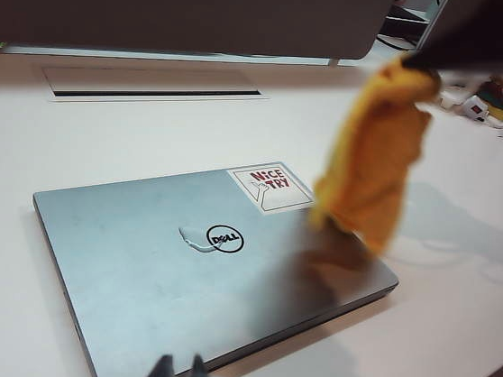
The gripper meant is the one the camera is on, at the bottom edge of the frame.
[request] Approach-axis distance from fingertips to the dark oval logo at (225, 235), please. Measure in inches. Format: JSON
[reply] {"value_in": 11.6}
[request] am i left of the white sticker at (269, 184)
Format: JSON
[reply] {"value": true}
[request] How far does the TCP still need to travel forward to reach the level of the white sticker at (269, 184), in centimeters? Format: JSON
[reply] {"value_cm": 40.5}
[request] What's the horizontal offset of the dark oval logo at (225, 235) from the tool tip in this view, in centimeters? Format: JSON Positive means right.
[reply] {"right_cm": 1.0}
